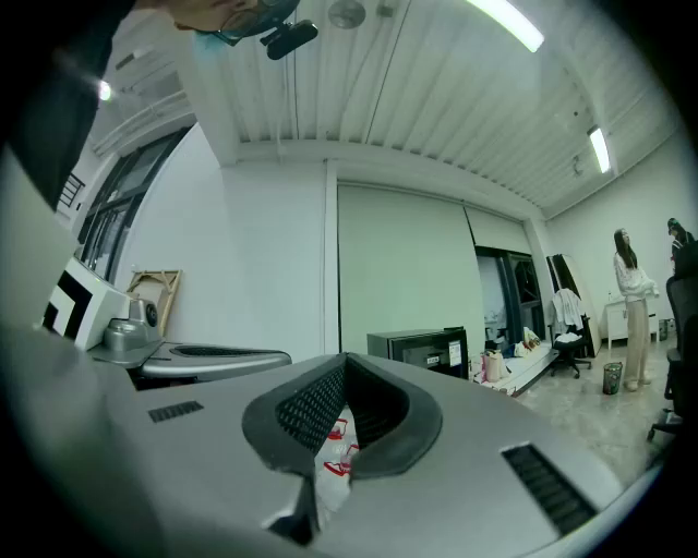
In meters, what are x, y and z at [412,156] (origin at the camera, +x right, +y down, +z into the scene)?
(0.777, -1.480, 1.681)

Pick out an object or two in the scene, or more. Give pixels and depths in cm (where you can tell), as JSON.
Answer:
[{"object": "person", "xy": [630, 287]}, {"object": "fridge", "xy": [429, 351], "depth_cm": 64.1}]

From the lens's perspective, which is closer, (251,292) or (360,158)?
(251,292)

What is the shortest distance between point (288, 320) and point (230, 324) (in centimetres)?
45.8

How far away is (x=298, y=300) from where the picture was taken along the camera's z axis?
1193mm

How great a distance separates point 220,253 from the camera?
1.171m

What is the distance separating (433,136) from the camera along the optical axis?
1422 mm

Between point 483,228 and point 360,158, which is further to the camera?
point 483,228

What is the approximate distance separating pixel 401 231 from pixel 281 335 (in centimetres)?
151.8

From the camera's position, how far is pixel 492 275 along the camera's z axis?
2.196 metres

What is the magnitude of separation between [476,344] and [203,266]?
2850 millimetres

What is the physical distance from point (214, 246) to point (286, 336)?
0.987 meters

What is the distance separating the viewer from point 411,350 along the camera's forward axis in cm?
63.3

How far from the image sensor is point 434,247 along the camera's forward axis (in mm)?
1733

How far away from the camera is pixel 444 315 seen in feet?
5.082

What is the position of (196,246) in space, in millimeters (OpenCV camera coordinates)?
(-1351, -268, 1140)

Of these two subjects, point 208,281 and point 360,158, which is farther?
point 360,158

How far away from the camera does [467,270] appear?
69.03 inches
